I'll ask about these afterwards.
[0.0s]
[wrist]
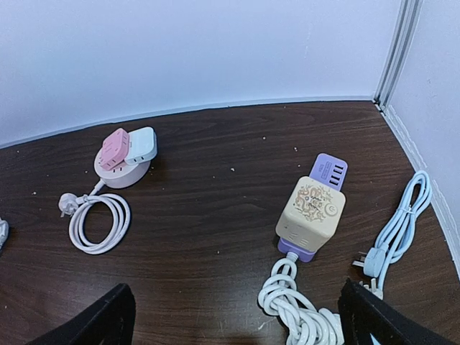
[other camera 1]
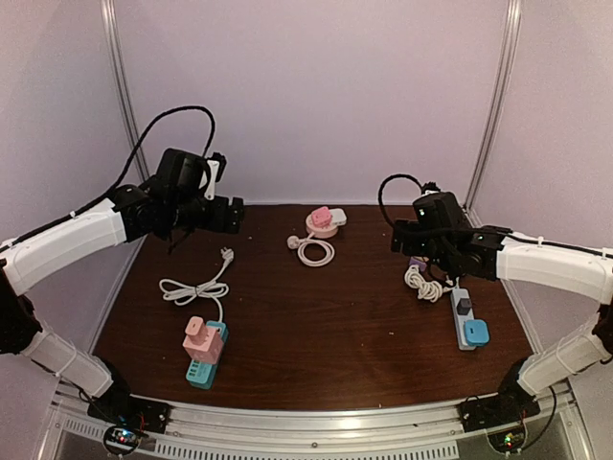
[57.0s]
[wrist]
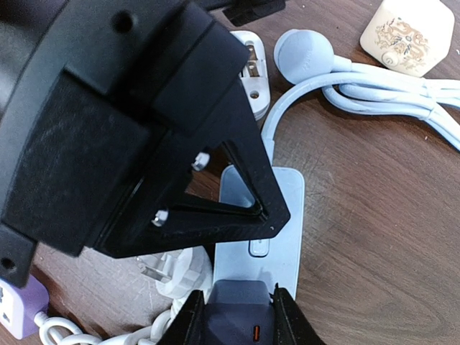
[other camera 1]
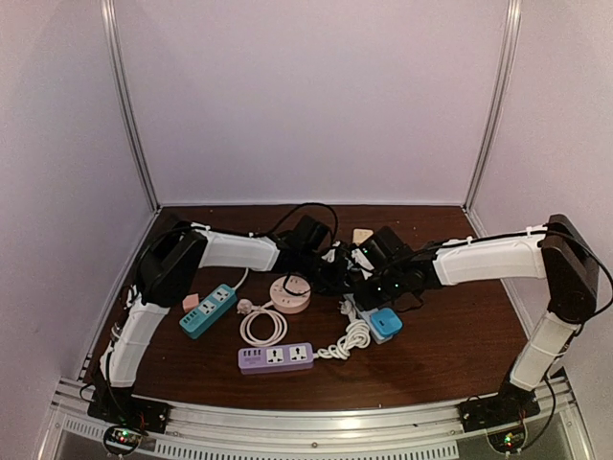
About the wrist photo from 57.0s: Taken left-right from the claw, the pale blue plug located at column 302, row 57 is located 4 centimetres to the right.
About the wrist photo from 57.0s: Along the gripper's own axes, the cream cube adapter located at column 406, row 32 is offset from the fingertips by 11 centimetres to the right, 13 centimetres up and 8 centimetres forward.
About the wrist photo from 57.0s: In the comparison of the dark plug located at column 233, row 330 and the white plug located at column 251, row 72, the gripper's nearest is the dark plug.
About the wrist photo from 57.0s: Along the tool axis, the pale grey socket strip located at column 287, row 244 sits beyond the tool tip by 3 centimetres.
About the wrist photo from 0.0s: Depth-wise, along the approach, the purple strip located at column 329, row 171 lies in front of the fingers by 24 centimetres.
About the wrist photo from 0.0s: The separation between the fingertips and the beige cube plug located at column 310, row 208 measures 16 centimetres.
